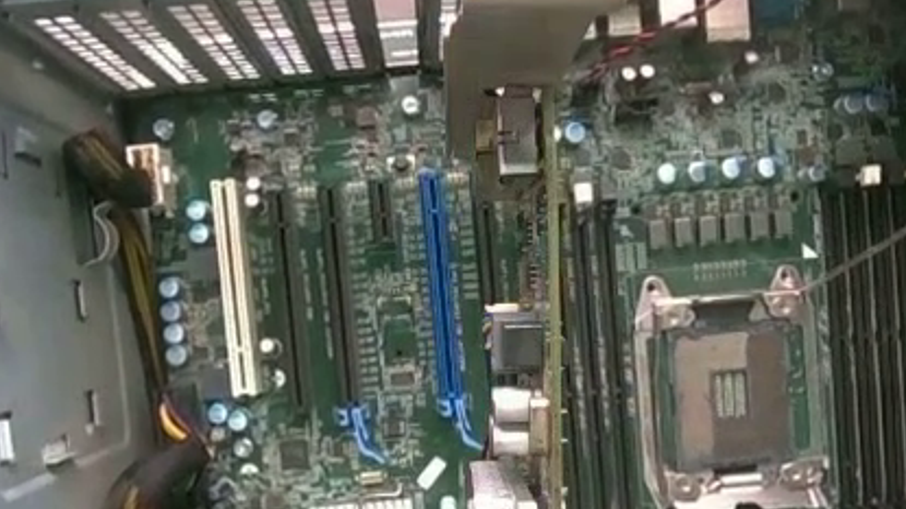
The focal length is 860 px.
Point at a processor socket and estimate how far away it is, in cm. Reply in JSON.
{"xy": [728, 446], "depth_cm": 35.8}
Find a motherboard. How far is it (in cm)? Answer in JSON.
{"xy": [343, 280], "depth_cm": 35.2}
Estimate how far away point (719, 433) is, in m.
0.358
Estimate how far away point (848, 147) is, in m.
0.352
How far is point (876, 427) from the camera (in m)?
0.360
